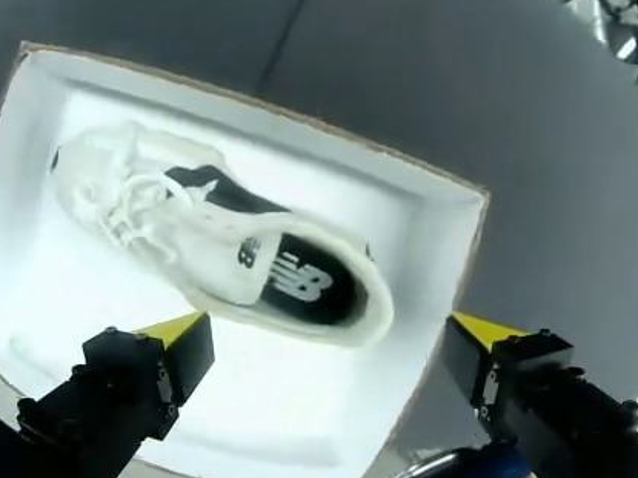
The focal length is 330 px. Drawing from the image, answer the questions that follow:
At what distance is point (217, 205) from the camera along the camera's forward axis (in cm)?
19.5

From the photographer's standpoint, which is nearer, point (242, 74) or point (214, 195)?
point (214, 195)

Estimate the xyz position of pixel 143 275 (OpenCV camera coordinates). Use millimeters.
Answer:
(-161, 38, 268)

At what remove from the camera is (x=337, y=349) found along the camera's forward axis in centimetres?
30.4

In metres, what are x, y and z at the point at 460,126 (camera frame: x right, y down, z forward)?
(0.146, -0.113, 0.298)

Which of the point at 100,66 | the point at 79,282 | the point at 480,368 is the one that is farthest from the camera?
the point at 79,282

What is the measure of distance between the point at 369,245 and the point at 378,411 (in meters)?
0.15

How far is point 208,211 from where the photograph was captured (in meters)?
0.19

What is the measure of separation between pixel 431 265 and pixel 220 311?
15.9 cm

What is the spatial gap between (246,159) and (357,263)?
0.439 feet

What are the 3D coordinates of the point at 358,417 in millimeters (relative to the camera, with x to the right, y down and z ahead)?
(35, 168, 270)

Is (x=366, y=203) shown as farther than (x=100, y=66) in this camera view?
Yes

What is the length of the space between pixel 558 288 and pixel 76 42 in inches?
26.01

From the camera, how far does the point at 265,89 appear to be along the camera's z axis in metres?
0.27

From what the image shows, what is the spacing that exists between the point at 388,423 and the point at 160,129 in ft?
1.01

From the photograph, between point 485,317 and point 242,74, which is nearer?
point 242,74

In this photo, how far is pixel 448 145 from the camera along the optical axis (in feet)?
0.98

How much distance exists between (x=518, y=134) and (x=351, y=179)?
216 millimetres

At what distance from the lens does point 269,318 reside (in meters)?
0.20

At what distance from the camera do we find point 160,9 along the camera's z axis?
0.23 metres

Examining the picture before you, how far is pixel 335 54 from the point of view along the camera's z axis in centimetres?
26.9

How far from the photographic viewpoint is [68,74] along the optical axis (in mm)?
188

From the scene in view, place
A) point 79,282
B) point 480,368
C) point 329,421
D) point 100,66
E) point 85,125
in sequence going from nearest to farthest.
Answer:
1. point 480,368
2. point 100,66
3. point 85,125
4. point 79,282
5. point 329,421
